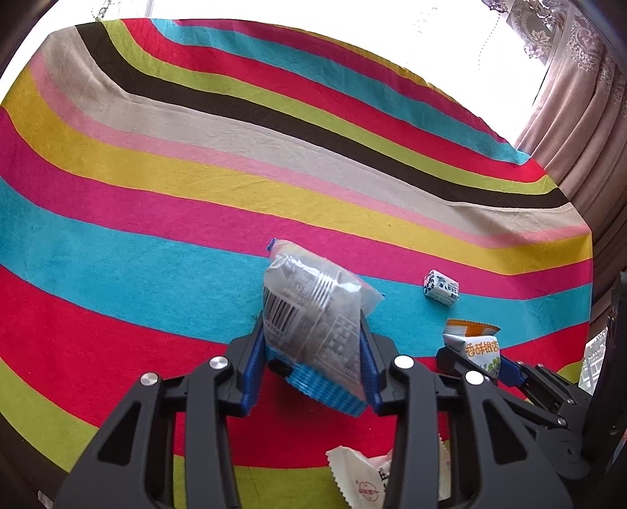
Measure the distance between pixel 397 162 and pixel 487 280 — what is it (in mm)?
210

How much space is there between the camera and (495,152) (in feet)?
1.301

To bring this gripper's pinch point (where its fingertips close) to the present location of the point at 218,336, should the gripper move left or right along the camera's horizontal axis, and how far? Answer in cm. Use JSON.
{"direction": "left", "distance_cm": 5.2}

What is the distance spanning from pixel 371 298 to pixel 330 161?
0.202 meters

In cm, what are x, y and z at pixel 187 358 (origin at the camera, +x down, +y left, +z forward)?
(5.4, 6.7, 10.9)

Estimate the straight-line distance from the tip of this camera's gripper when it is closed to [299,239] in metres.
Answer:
0.075

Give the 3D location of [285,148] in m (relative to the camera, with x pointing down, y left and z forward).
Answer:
(-0.120, 0.029, 0.245)

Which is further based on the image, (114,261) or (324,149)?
(324,149)

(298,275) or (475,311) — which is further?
(475,311)

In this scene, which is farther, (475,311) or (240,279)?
(475,311)

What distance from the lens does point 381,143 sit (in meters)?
0.328

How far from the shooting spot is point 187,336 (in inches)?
4.56

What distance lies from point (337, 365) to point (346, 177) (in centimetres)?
21.5

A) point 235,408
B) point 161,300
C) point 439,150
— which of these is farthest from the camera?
point 439,150

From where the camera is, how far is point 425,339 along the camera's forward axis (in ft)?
0.536

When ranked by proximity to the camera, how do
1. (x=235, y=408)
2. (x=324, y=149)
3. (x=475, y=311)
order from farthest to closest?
(x=324, y=149)
(x=475, y=311)
(x=235, y=408)

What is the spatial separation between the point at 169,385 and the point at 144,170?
0.188 metres

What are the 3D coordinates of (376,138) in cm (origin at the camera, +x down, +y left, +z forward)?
(-18.3, -9.7, 32.8)

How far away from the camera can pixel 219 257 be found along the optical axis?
0.153 m

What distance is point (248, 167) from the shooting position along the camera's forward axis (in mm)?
212

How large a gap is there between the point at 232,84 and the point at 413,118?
0.318m

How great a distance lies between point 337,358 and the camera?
9.3cm

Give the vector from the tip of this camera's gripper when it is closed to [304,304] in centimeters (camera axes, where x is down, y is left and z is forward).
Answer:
(-1.6, 0.3, -3.4)

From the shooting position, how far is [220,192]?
18.6 centimetres

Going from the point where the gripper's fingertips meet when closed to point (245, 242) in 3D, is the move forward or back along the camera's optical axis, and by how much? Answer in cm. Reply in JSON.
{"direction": "forward", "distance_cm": 3.7}

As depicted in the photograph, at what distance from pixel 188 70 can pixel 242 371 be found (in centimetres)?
36.9

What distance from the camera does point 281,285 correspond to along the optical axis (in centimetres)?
10.0
